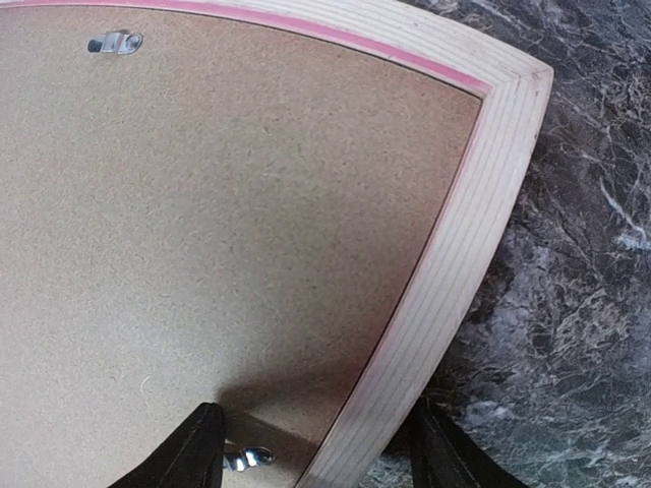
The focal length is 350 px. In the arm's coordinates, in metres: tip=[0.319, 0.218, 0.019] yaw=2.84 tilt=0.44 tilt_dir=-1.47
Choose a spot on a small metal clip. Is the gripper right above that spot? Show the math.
Small metal clip: at (114, 43)
Where the gripper would land: (319, 415)
Offset right in the picture ≈ -0.080 m
Offset up in the picture ≈ 0.130 m
Picture right, in the arm's axes = (cos(yaw), sin(yaw)) = (cos(2.84), sin(2.84)) = (-0.955, 0.297)
Picture up, in the arm's axes = (-sin(yaw), cos(yaw)) = (-0.297, -0.955)
Move = offset right × picture right + offset up × picture up = -0.080 × (-0.955, 0.297) + 0.130 × (-0.297, -0.955) = (0.038, -0.148) m
New position = tip + move = (0.319, 0.218) + (0.038, -0.148) = (0.357, 0.070) m
Distance to move = √(0.038² + (-0.148)²) = 0.153 m
Lined up (within 0.02 m)? 0.153 ≥ 0.02, so no
